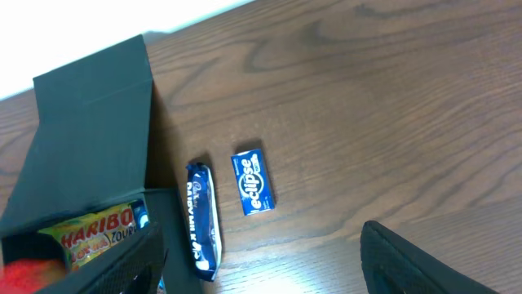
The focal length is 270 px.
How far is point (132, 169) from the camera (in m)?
0.31
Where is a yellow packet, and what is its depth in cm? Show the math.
Location: (87, 233)
Opposite edges: (63, 247), (135, 221)
Span in the image = sqrt((135 - 63)^2 + (247 - 221)^2) = 77 px
Real span ≈ 10.6 cm
Distance = focal length * real span / span in the image = 270 * 10.6 / 77 = 37.2 cm
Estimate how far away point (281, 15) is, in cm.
37.4
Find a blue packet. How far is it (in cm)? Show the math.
Location: (204, 227)
Opposite edges: (189, 223), (217, 221)
Span in the image = sqrt((217 - 189)^2 + (223 - 221)^2) = 28 px
Real span ≈ 3.6 cm
Distance = focal length * real span / span in the image = 270 * 3.6 / 28 = 34.7 cm
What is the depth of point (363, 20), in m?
0.35
